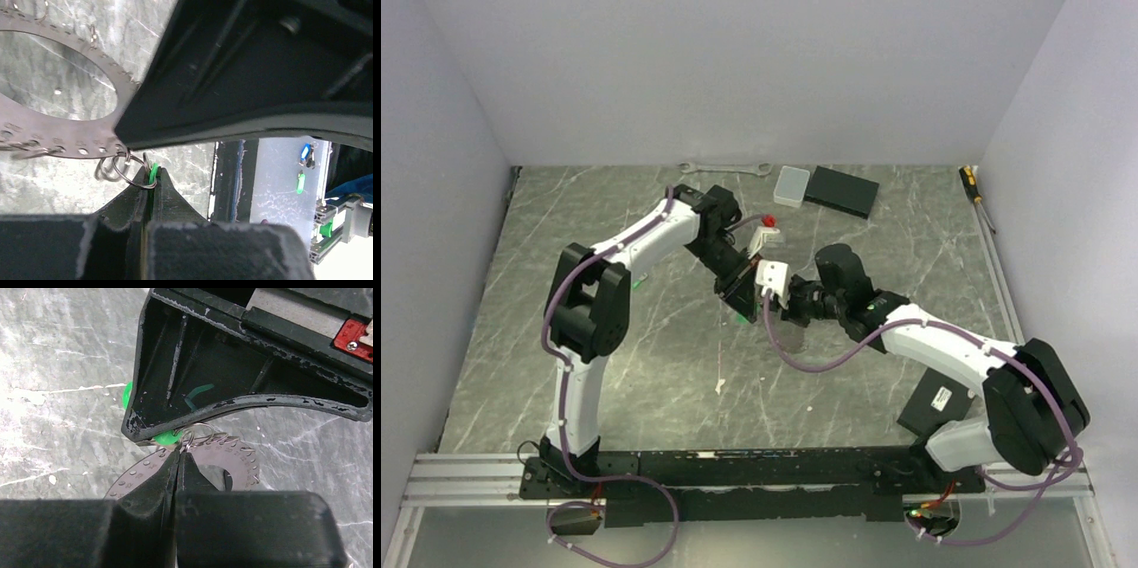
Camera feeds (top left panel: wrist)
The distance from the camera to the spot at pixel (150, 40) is 266 millimetres.
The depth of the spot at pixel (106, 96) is 236 millimetres.
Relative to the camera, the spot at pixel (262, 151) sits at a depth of 470 millimetres.
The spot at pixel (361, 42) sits 65 millimetres from the camera.
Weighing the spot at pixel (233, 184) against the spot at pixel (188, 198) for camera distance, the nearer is the spot at pixel (188, 198).
